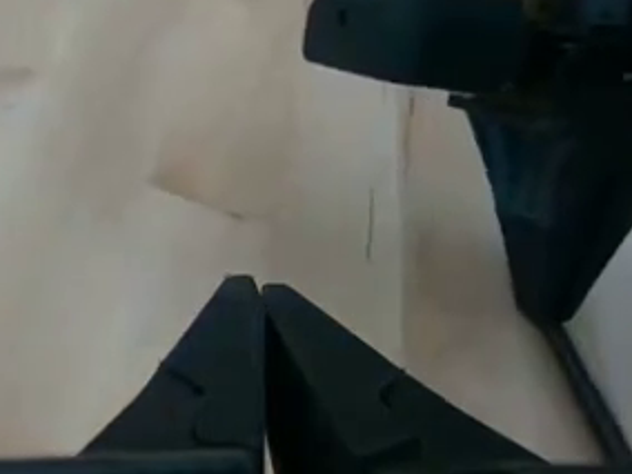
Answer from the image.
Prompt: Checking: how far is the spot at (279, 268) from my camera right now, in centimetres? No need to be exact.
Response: 24 cm

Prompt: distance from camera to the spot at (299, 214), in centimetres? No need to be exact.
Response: 26 cm

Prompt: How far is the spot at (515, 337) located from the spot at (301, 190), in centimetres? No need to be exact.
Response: 9 cm

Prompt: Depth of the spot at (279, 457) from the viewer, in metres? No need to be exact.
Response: 0.09 m

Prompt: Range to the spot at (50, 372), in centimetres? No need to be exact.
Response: 19 cm

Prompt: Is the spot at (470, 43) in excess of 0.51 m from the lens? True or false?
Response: false

